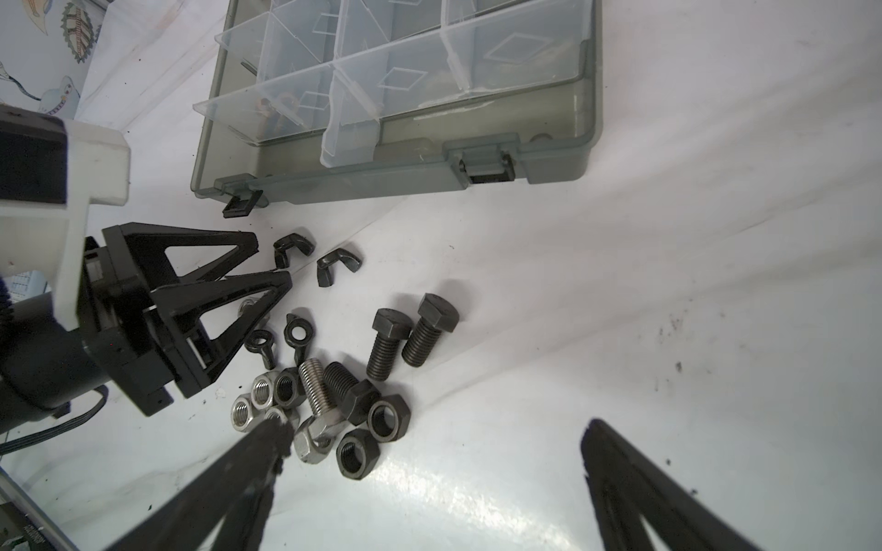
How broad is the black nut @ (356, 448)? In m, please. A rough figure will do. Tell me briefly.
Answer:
Looks like 0.03 m.
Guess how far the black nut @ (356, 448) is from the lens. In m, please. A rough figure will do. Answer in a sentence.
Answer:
It's 0.20 m away.
